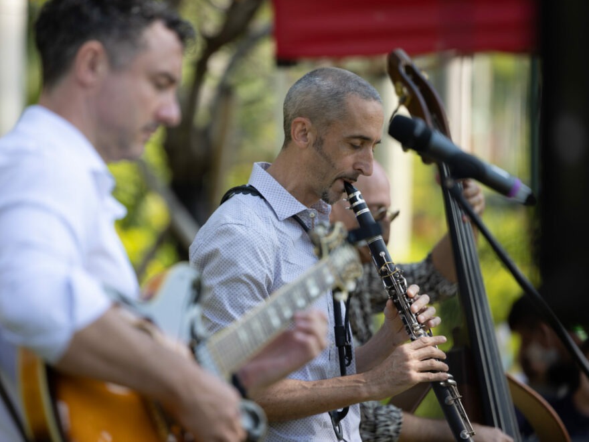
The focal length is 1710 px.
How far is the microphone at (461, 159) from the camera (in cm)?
443.0
